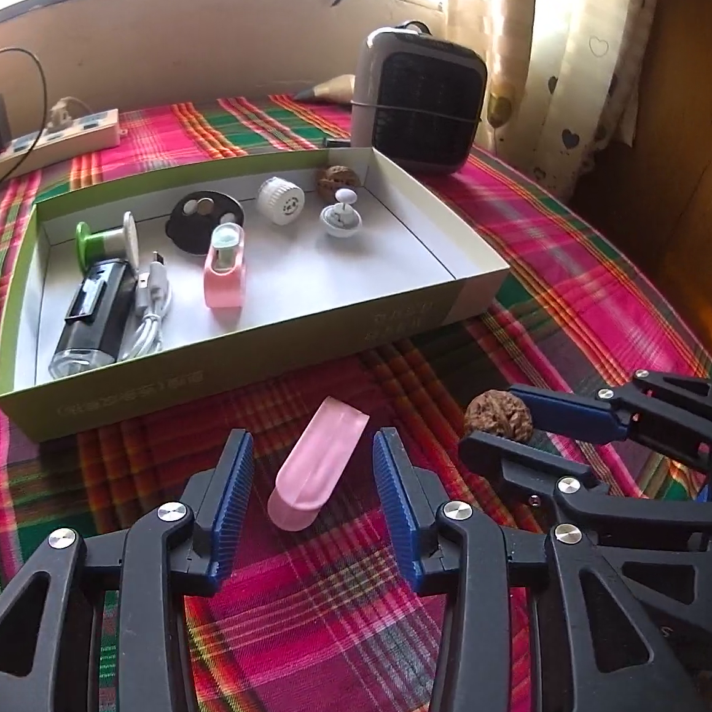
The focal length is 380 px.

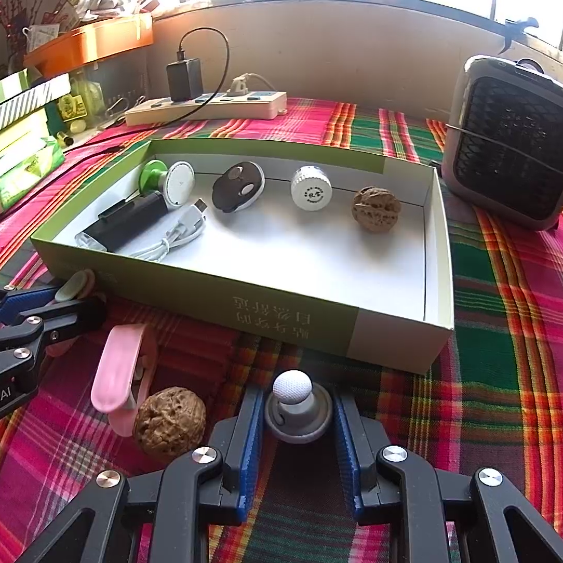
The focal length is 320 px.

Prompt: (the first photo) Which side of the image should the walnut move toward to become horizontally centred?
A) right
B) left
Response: B

